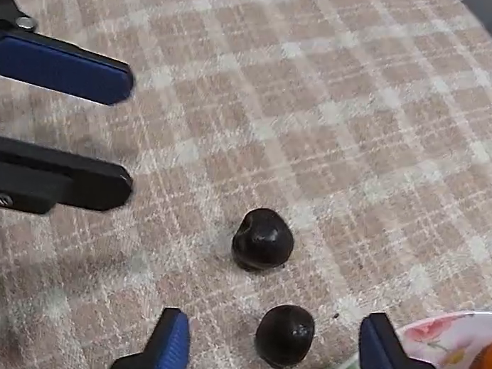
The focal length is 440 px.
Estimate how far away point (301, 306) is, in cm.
18.8
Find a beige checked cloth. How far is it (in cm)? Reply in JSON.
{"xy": [316, 77], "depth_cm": 24.0}
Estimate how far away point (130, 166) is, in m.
0.202
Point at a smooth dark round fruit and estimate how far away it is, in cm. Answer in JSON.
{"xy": [284, 334], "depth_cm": 16.4}
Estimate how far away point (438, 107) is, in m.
0.244
